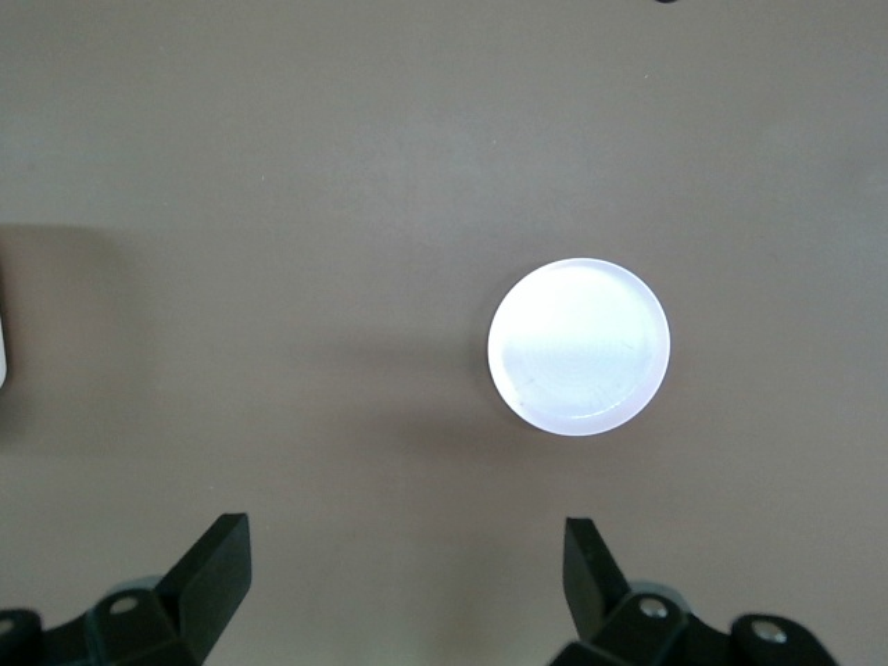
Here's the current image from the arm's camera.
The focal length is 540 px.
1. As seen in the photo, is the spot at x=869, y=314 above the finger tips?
Yes.
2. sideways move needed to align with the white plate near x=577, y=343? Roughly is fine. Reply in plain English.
Centering the tool tip on the white plate near x=577, y=343 calls for a sideways translation of 151 mm to the right.
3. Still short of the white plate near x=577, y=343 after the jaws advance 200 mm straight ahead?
Yes
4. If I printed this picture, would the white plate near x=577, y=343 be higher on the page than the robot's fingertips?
Yes.
